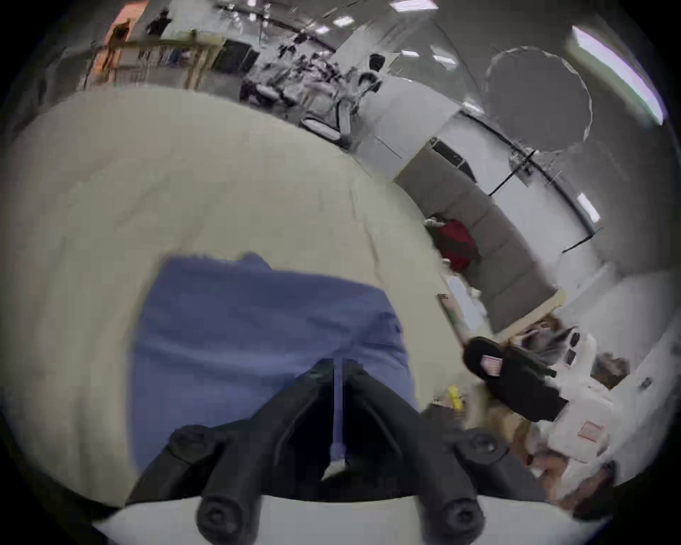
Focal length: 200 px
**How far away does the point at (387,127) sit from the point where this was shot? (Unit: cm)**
253

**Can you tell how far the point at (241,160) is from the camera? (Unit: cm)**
32

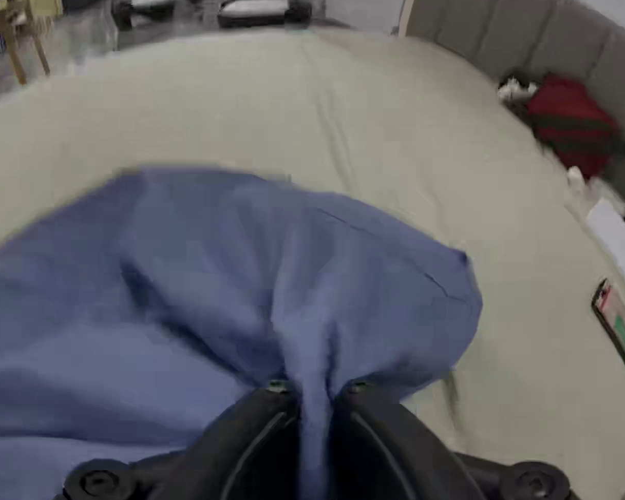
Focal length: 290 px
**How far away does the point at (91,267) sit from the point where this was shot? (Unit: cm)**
16

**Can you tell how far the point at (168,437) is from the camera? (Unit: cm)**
12

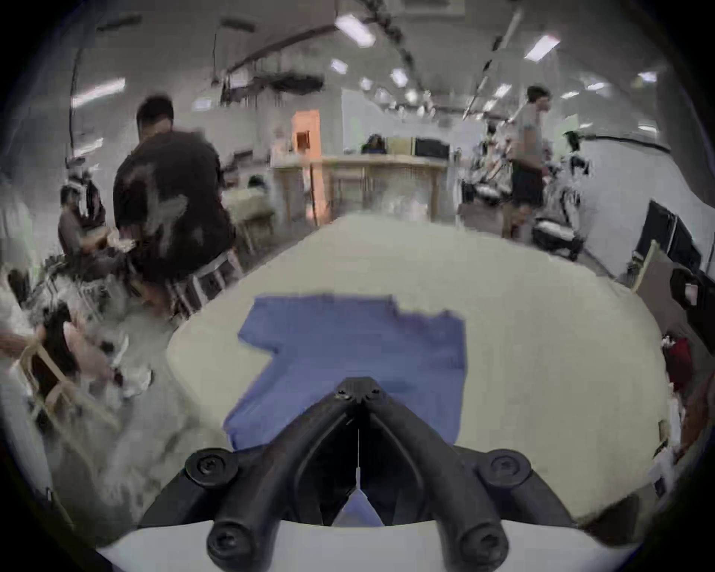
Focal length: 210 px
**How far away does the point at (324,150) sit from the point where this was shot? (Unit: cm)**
604

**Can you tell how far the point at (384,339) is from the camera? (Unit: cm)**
43

